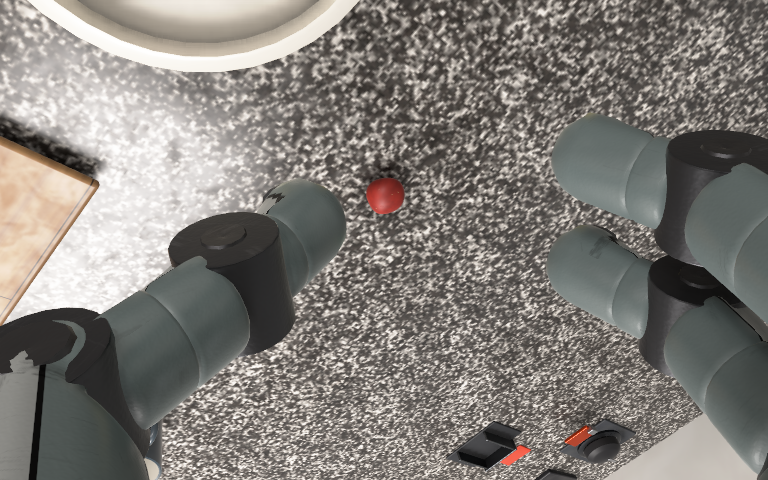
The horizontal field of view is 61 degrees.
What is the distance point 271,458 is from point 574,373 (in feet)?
1.943

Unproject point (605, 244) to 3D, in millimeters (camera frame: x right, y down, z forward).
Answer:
(41, 1, 120)

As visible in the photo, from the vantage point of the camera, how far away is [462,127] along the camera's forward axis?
2.671 feet

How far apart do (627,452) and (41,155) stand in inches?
53.75

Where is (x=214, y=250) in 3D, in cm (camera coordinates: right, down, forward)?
(-2.7, 0.2, 10.4)

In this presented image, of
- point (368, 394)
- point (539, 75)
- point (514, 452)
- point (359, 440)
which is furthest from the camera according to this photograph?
point (514, 452)

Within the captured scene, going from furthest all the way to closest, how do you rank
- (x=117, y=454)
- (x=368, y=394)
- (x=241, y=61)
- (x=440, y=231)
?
(x=368, y=394), (x=440, y=231), (x=241, y=61), (x=117, y=454)

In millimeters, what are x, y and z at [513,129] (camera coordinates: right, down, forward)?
(166, -142, 833)

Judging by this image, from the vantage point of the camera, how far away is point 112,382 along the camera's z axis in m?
0.085

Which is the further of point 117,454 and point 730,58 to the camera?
point 730,58

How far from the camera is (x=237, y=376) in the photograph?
40.60 inches

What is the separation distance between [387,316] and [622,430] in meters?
0.717

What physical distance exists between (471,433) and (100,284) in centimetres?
78.0

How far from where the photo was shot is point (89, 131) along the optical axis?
0.711 m

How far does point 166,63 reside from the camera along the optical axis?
59.4cm

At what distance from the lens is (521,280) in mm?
1029

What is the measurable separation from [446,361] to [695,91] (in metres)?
0.574

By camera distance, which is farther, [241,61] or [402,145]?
[402,145]

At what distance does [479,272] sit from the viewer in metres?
0.995

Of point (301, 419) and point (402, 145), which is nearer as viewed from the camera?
point (402, 145)

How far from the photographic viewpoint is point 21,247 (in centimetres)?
75.6

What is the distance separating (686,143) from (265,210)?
0.072 metres

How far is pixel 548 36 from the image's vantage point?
2.483ft
